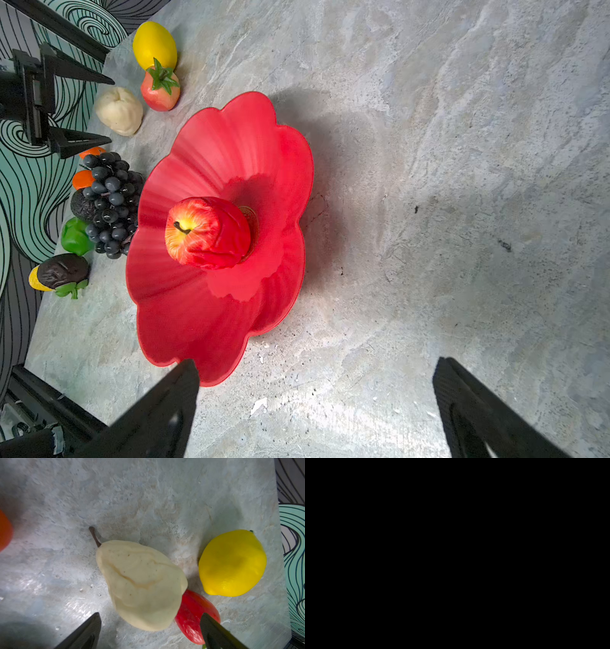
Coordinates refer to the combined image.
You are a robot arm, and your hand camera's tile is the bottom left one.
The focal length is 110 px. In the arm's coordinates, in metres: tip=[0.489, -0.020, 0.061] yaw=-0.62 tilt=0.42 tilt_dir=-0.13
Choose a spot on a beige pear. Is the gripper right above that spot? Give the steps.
Beige pear: pixel (140, 583)
Spot straight below the gripper: (136, 586)
Gap right in the picture ~ -0.011 m (measured parallel to the ground, though from here the point appears right of the landing spot)
Gap up in the picture ~ 0.038 m
Picture right, in the arm's axes = (cos(yaw), sin(yaw)) = (cos(-0.62), sin(-0.62)) = (0.814, -0.581)
Picture up, in the arm's axes = (-sin(yaw), cos(yaw)) = (0.581, 0.814)
Move = gap right * picture right + gap up * picture up = -0.011 * (0.814, -0.581) + 0.038 * (0.581, 0.814) = (0.013, 0.037) m
Goal = tip + move = (0.489, -0.020) + (0.013, 0.037) = (0.502, 0.017) m
Length of the move = sqrt(0.013**2 + 0.037**2) = 0.039 m
Lined up (within 0.02 m)? 0.039 >= 0.02, so no
